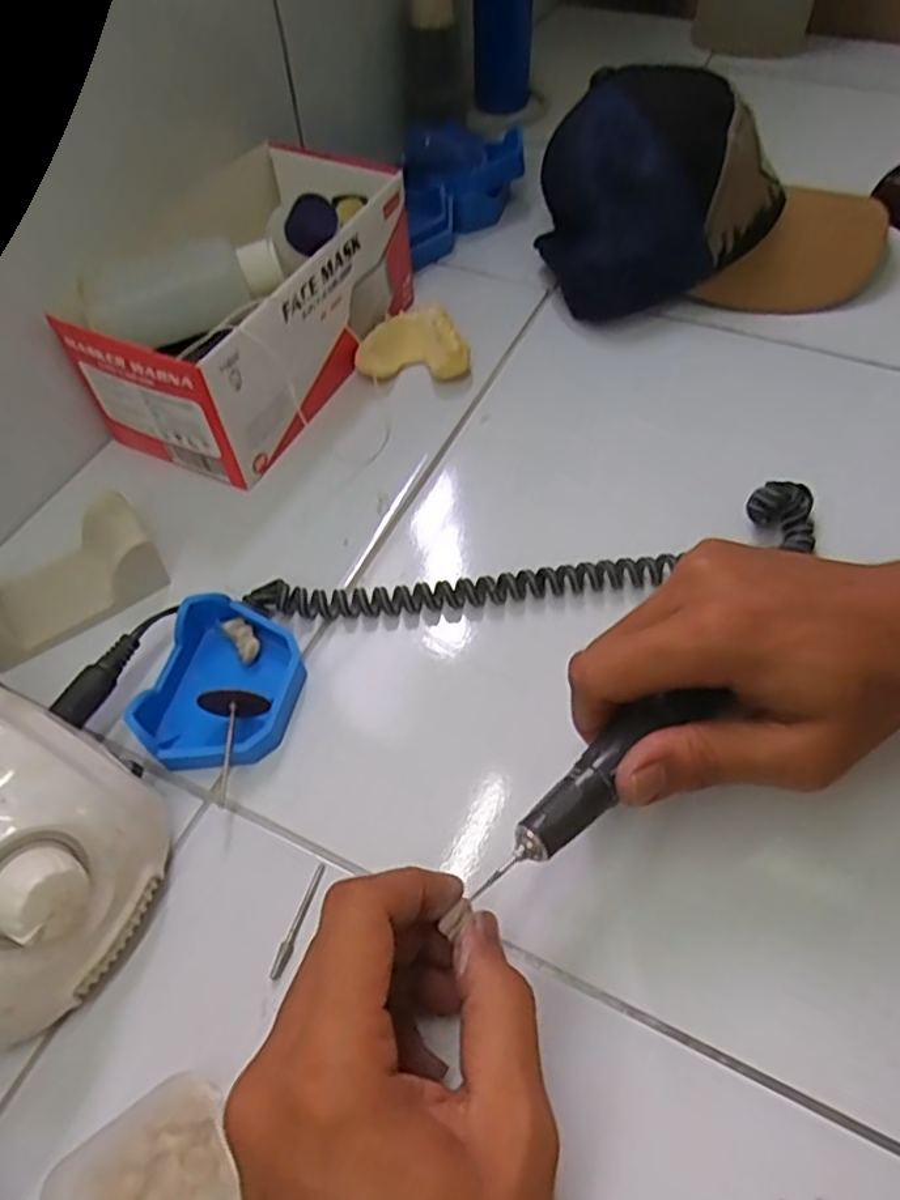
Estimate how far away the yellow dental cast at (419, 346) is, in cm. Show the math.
Endpoints: (356, 352), (470, 351)
Real size ≈ 7.2 cm
Size in pixels = √((470 - 356)² + (352 - 351)²) = 114 px
Focal length ≈ 730 px
Distance from the camera = focal length · real size / size in pixels = 730 · 7.2 / 114 = 46.1 cm
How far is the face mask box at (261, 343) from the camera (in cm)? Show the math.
Endpoints: (386, 165), (124, 445)
Real size ≈ 23.0 cm
Size in pixels = √((386 - 124)² + (445 - 165)²) = 383 px
Distance from the camera = focal length · real size / size in pixels = 730 · 23.0 / 383 = 43.8 cm
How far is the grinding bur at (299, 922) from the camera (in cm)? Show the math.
Endpoints: (321, 862), (273, 983)
Real size ≈ 5.1 cm
Size in pixels = √((321 - 273)² + (983 - 862)²) = 130 px
Distance from the camera = focal length · real size / size in pixels = 730 · 5.1 / 130 = 28.6 cm
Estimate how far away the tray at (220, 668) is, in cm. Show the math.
Endpoints: (253, 608), (171, 770)
Real size ≈ 8.2 cm
Size in pixels = √((253 - 171)² + (770 - 608)²) = 182 px
Distance from the camera = focal length · real size / size in pixels = 730 · 8.2 / 182 = 32.9 cm
